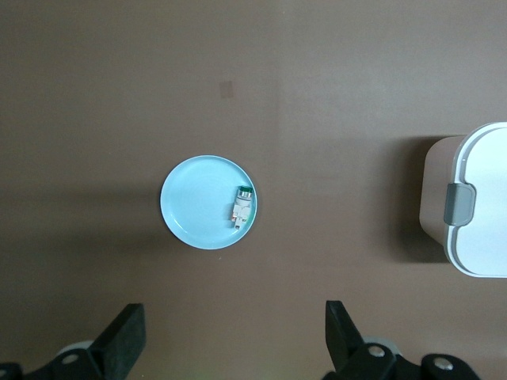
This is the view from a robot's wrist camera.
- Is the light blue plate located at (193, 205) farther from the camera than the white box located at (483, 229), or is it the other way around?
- My answer is the light blue plate.
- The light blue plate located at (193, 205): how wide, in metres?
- Best guess: 0.188m.
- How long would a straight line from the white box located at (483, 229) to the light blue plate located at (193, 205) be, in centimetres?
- The distance is about 48.9cm.
